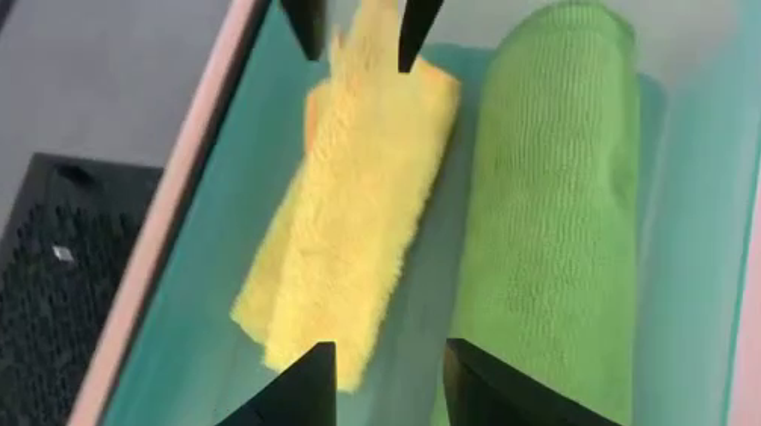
Would you say the teal basket near (194, 372) is left or right of the gripper?

With the gripper as reference, the teal basket near (194, 372) sits to the left.

How far is the yellow towel near (326, 271) from the end of the gripper fingers? Roughly is fine.

Straight-line range from the fingertips to the yellow towel near (326, 271): 8 centimetres.

In this wrist-cam shot, is the lime green towel near (546, 274) on the left or the right side of the fingers?

To bring the tool in line with the lime green towel near (546, 274), nudge it right.

Along the gripper's pointing direction, how far is the fingertip plane from the lime green towel near (546, 274)? Roughly is fine.

The approach depth from the fingertips to the lime green towel near (546, 274) is about 8 centimetres.

Vertically, in the tool's frame, how far is it from the tool tip's line to the teal basket near (194, 372)? Roughly is fine.

Relative to where the jaws point in the wrist view, the teal basket near (194, 372) is 6 centimetres down.

